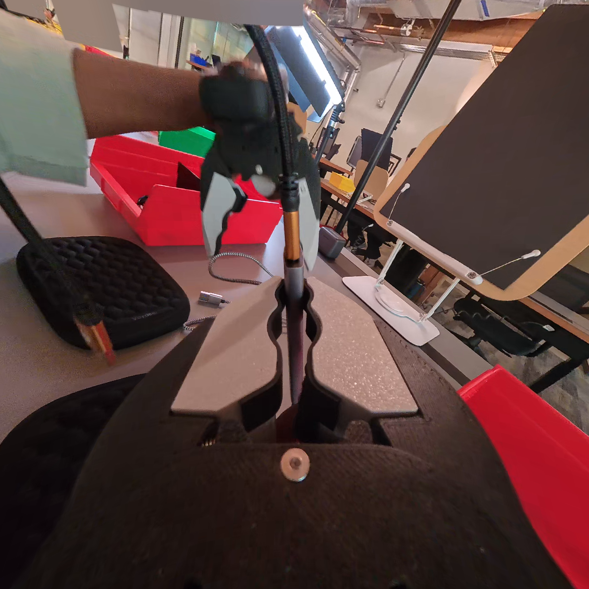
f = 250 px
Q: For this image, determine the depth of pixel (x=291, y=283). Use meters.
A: about 0.113m
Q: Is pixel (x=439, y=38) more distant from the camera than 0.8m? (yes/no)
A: yes
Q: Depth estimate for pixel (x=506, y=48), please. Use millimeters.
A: about 3457mm
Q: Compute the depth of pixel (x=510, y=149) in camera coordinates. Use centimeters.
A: about 43.3cm
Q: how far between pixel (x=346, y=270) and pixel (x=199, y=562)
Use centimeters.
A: about 65.7cm
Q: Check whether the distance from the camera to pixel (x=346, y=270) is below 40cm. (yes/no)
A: no
